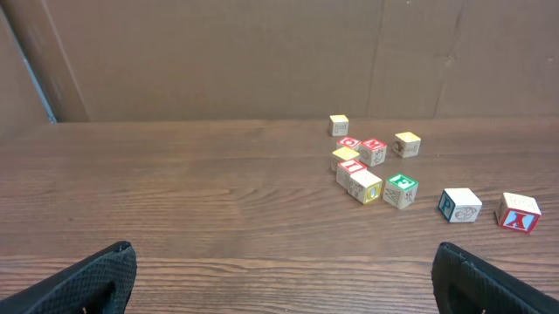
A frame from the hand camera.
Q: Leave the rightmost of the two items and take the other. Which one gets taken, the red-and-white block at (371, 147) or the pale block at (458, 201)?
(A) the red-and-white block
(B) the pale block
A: (A) the red-and-white block
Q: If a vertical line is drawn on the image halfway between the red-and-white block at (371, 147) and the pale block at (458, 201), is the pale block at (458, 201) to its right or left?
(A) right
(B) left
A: (A) right
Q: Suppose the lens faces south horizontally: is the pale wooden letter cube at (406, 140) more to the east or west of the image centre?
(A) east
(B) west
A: (B) west
